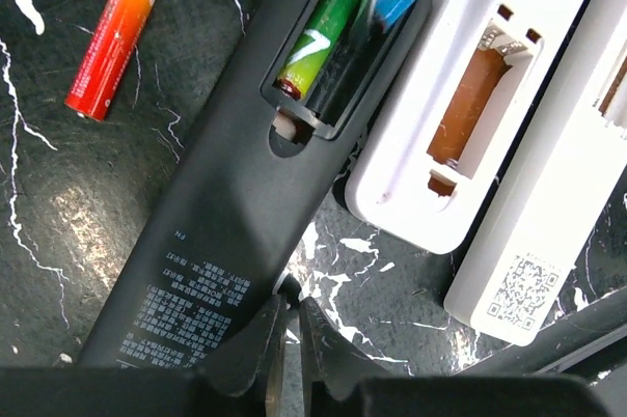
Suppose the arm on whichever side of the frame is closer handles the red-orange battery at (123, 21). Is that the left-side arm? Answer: yes
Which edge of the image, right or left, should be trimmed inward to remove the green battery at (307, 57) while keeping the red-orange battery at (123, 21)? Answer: right
